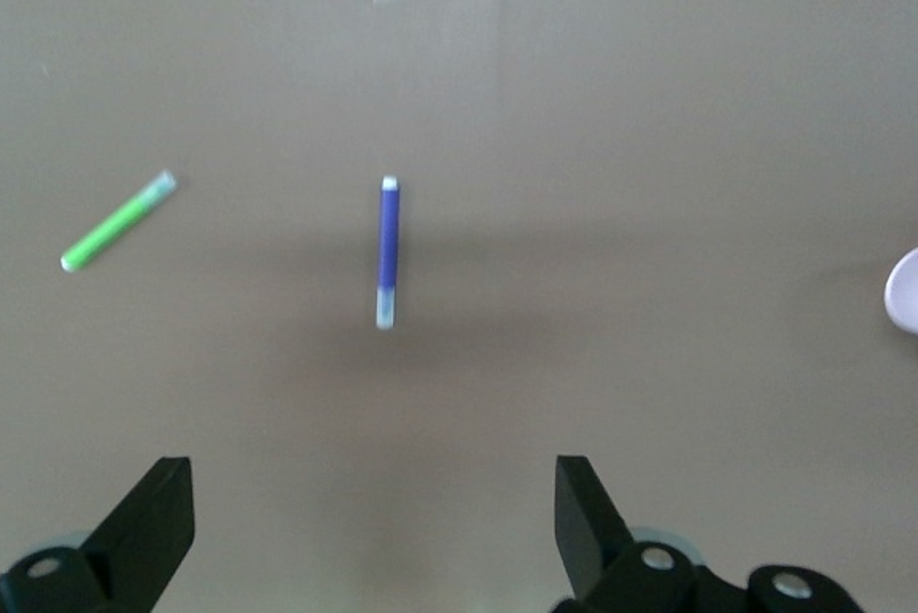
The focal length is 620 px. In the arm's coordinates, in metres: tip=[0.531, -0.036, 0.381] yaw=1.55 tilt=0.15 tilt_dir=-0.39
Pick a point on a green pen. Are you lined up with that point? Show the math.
Green pen: pixel (151, 195)
Where the gripper would land: (426, 207)
Gap right in the image ~ -0.239 m
Gap up in the image ~ 0.015 m
Image right, in the arm's axes = (cos(yaw), sin(yaw)) = (cos(1.55), sin(1.55)) = (0.021, 1.000)
Image up, in the arm's axes = (-sin(yaw), cos(yaw)) = (-1.000, 0.021)
Move = gap right * image right + gap up * image up = -0.239 * (0.021, 1.000) + 0.015 * (-1.000, 0.021) = (-0.020, -0.239) m
Target = tip + move = (0.531, -0.036) + (-0.020, -0.239) = (0.511, -0.275) m
Length of the move = sqrt((-0.020)**2 + (-0.239)**2) = 0.240 m
Lined up (within 0.02 m)? 0.240 >= 0.02, so no
